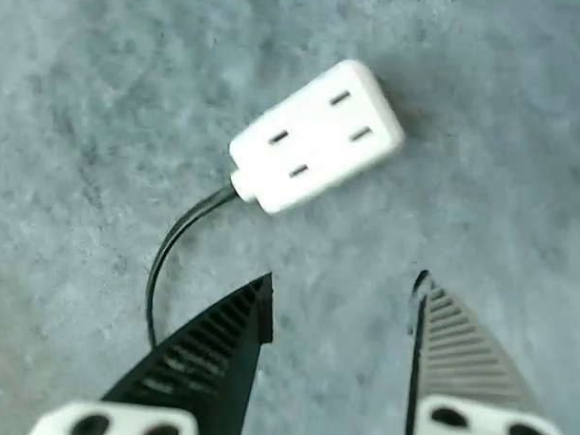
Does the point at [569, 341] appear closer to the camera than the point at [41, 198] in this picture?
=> Yes.
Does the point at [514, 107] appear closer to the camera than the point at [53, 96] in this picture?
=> Yes.
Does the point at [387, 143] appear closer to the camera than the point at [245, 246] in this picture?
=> Yes.
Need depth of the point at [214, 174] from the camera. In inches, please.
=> 6.9
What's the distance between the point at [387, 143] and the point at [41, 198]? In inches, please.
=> 6.9
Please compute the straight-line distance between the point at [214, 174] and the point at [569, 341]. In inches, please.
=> 5.7
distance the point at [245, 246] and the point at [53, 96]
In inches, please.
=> 4.1
